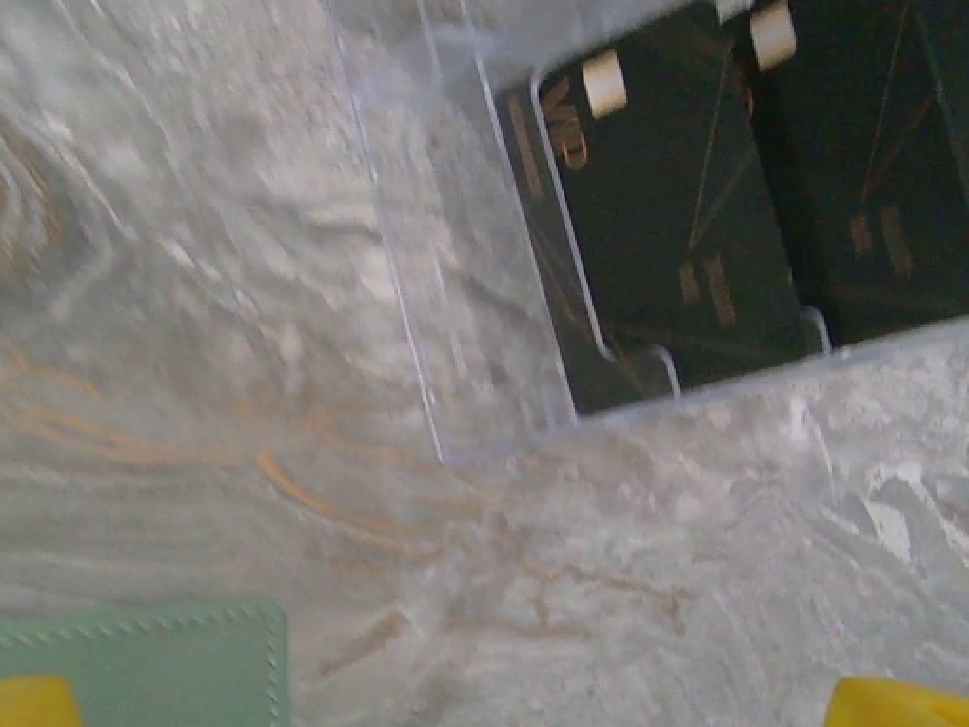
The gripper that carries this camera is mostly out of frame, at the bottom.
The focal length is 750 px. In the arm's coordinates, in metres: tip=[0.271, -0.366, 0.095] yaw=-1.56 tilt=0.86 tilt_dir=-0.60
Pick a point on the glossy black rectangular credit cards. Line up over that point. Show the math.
Glossy black rectangular credit cards: at (669, 212)
Where the gripper would land: (241, 674)
Gap right in the image ≈ 0.072 m
Gap up in the image ≈ 0.102 m
Image right, in the arm's axes = (cos(yaw), sin(yaw)) = (cos(-1.56), sin(-1.56)) = (0.011, -1.000)
Image up, in the arm's axes = (-sin(yaw), cos(yaw)) = (1.000, 0.011)
Move = gap right · image right + gap up · image up = 0.072 · (0.011, -1.000) + 0.102 · (1.000, 0.011) = (0.103, -0.071) m
Goal = tip + move = (0.271, -0.366) + (0.103, -0.071) = (0.374, -0.437) m
Length of the move = √(0.103² + (-0.071)²) = 0.125 m
Lined up before the move (within 0.02 m)? 0.125 ≥ 0.02, so no
